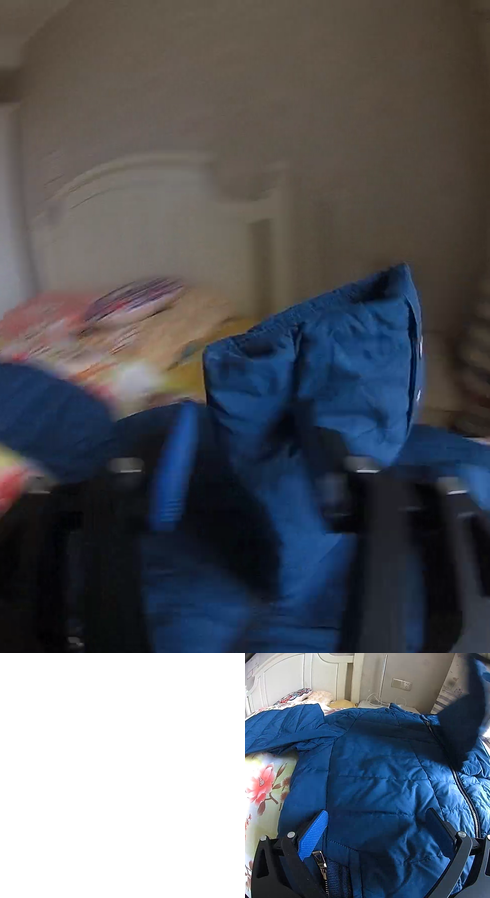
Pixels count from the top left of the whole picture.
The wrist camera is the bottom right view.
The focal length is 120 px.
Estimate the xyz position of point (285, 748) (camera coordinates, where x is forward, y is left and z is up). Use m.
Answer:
(0.154, 0.137, 0.044)

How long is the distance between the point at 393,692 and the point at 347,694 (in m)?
0.395

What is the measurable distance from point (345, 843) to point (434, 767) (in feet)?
0.545

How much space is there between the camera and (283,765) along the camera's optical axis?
6.51 inches

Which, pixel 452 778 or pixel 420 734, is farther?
pixel 420 734

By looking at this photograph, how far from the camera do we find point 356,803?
0.116 m

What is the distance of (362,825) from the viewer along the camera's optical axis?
102 mm

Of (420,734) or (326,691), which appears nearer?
(420,734)

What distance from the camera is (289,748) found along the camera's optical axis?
0.151 meters

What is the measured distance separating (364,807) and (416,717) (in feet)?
0.967

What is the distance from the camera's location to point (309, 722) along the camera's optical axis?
181mm

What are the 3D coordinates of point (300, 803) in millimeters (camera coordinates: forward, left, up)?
(108, 73, -30)

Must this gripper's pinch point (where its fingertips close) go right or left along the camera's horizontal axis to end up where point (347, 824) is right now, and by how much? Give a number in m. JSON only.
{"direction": "left", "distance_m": 0.030}

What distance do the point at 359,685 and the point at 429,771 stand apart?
94.1 centimetres

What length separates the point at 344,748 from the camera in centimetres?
17.1

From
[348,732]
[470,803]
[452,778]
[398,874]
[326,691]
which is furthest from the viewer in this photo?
[326,691]

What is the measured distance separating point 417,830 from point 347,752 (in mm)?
135

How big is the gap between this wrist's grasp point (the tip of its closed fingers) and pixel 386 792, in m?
0.022

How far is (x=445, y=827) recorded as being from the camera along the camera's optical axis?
0.067 metres

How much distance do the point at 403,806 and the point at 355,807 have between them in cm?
5.0

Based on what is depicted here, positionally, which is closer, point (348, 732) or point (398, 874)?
point (398, 874)

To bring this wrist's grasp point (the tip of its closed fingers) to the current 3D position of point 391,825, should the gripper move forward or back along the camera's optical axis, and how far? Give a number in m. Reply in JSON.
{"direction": "back", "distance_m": 0.028}

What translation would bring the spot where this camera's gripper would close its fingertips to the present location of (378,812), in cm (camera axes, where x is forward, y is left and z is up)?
(-1.9, 0.0, 0.1)

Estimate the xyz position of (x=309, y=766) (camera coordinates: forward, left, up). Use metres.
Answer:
(0.139, 0.076, 0.012)

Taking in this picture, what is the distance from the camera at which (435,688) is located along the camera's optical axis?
0.695 m

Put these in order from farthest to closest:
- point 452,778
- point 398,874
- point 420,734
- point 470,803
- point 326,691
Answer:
1. point 326,691
2. point 420,734
3. point 452,778
4. point 470,803
5. point 398,874

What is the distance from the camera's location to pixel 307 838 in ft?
0.223
